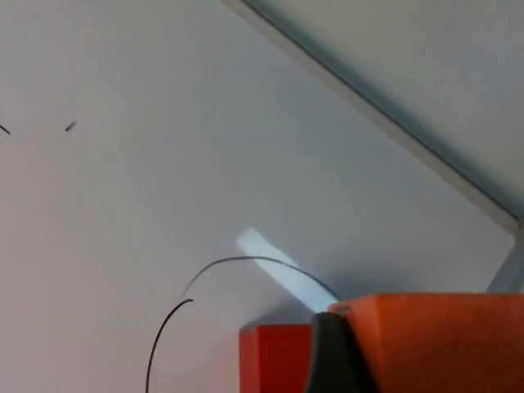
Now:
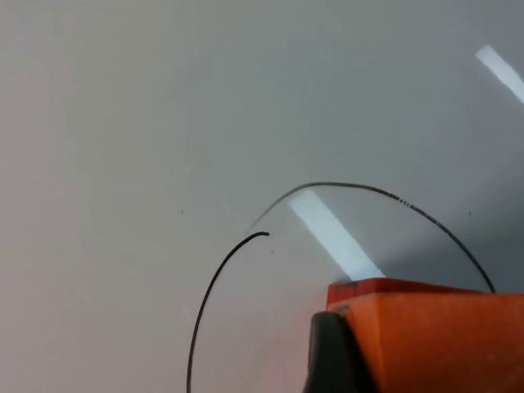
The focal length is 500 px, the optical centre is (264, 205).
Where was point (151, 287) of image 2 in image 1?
[113, 351]
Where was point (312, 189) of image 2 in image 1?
[222, 263]
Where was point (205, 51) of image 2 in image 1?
[134, 175]
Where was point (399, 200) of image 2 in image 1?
[281, 262]
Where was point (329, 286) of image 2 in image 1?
[239, 330]
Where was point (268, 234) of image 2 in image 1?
[193, 300]
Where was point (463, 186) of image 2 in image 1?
[326, 246]
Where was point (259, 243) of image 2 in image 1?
[187, 308]
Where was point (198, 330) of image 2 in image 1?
[150, 376]
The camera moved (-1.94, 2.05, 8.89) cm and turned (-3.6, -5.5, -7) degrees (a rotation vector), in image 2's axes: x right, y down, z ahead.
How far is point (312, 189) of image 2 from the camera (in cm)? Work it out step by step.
Same point in image 1: (222, 263)
Lens distortion: small
With the camera's turn undone = (222, 263) rotated by (3.6, 5.5, 7) degrees = (265, 229)
Disparity in x = 265 − 312 = -47 px
Pixels from centre = 265 − 264 = 1 px
Depth = (focal length × move right − pixels from centre × move ahead) ÷ disparity = (500 × (-1.94) − 1 × 8.89) ÷ (-47) = (-970 − 8.89) ÷ (-47) = -978.89 ÷ (-47) = 20.8 cm
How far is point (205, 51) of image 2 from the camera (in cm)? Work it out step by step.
Same point in image 1: (134, 175)
Lens distortion: small
With the camera's turn undone = (134, 175) rotated by (3.6, 5.5, 7) degrees = (190, 132)
Disparity in y = 132 − 51 = 81 px
Pixels from centre = 132 − 205 = -73 px
Depth = (focal length × move down − pixels from centre × move ahead) ÷ disparity = (500 × 2.05 − (-73) × 8.89) ÷ 81 = (1025 − (-648.97)) ÷ 81 = 1673.97 ÷ 81 = 20.7 cm
